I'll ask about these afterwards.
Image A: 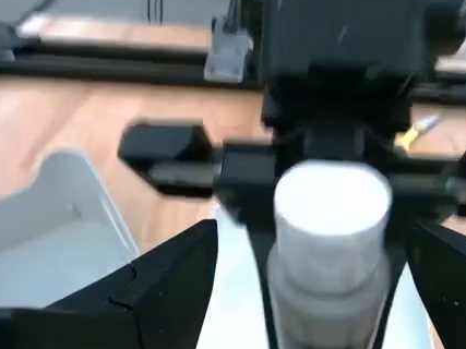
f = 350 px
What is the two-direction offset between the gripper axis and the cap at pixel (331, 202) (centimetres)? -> Right 0.4 cm; up 1.6 cm.
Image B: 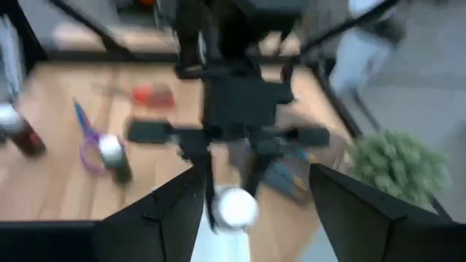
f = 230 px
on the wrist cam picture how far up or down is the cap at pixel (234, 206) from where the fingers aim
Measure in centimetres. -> Down 5.6 cm.
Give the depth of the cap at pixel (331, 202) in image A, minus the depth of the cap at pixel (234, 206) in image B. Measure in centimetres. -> -8.1 cm.
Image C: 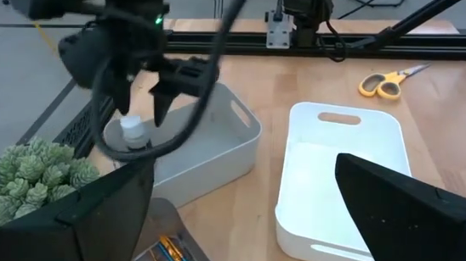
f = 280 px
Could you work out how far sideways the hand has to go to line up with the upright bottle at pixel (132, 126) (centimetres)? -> Left 12.2 cm.
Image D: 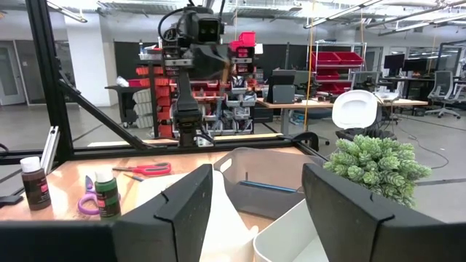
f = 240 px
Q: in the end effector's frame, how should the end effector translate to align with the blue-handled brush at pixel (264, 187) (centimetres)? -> Right 5.5 cm; down 23.5 cm.
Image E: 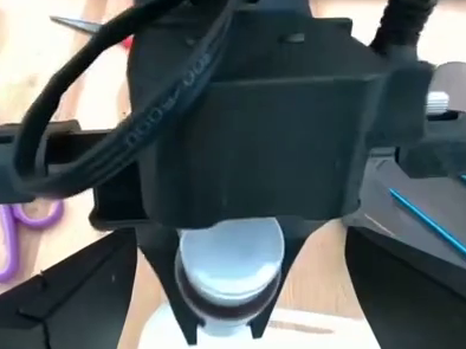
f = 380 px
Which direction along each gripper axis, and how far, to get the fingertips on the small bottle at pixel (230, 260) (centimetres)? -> Left 0.3 cm; down 0.6 cm; back 0.2 cm.
